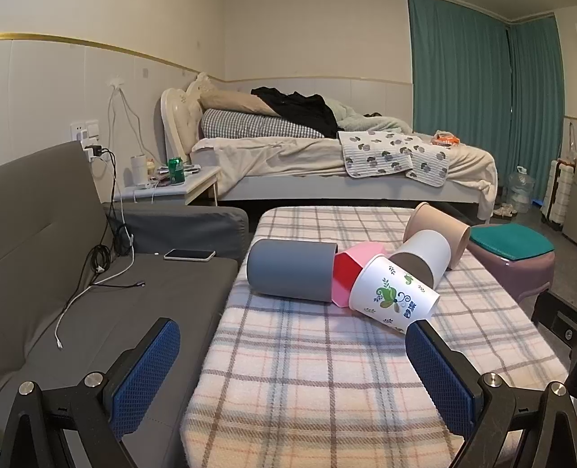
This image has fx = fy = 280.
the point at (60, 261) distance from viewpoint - 58.8 cm.
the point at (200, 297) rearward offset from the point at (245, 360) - 42.1 cm.
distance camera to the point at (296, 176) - 152.1 cm.
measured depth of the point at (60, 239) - 60.0 cm.
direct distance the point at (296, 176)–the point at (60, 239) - 120.6 cm.
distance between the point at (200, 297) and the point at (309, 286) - 44.9 cm.
